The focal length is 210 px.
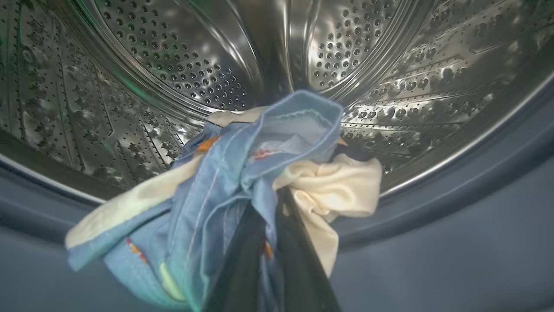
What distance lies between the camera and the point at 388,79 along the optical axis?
0.328 m

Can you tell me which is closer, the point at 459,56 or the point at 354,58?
the point at 459,56

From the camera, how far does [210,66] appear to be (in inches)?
13.79

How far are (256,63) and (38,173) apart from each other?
310 mm

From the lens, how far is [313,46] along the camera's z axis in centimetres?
34.6

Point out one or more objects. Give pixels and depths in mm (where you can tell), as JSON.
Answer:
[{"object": "perforated steel drum", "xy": [173, 64], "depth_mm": 334}, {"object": "blue garment", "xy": [207, 208]}, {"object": "clothes", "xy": [224, 173]}]

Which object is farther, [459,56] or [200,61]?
[200,61]

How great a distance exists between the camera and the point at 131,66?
31.2cm

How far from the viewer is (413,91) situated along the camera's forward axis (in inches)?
11.32

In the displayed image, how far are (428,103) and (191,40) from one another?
1.134 ft

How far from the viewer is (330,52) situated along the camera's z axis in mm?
351

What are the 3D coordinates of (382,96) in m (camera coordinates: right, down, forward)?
(0.165, -0.084, 0.326)

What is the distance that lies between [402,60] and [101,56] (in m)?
0.430

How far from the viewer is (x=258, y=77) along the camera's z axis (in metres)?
0.372

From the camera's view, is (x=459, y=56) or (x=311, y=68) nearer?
(x=459, y=56)

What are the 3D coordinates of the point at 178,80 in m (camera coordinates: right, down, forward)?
(-0.159, -0.115, 0.347)

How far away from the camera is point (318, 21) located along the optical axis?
0.327 metres

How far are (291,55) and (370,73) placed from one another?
0.134 metres
